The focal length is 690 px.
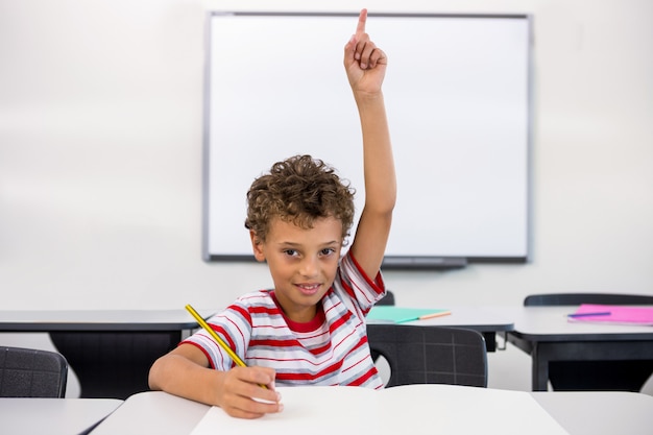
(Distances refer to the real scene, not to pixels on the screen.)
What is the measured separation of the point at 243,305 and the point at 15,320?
1.26 meters

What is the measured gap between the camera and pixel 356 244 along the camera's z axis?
134cm

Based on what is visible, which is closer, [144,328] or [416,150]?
[144,328]

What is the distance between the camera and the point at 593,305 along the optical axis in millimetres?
2572

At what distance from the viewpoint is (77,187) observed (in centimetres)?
369

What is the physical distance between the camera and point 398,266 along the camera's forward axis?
3633 mm

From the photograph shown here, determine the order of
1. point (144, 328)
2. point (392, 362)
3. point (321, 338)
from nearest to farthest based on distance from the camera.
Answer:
point (321, 338) → point (392, 362) → point (144, 328)

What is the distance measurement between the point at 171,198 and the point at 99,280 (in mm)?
584

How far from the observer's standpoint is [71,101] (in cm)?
371

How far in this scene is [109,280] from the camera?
3.70 metres

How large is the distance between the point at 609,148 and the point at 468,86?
82 centimetres

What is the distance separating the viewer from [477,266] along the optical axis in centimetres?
368

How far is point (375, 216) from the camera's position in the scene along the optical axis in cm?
131

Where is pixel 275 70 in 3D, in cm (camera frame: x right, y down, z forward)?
(-27, -79, 368)

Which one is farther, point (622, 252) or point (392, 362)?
point (622, 252)

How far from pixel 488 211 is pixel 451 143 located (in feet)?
1.35

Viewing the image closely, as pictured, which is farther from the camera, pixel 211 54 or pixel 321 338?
pixel 211 54

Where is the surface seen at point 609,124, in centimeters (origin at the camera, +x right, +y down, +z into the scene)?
(151, -50, 369)

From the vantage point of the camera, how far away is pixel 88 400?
3.48ft

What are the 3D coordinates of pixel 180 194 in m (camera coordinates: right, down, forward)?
(-0.78, -0.12, 3.68)

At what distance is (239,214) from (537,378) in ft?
6.71

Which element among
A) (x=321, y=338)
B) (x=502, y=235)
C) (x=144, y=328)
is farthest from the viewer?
(x=502, y=235)

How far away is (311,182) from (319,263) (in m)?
0.16
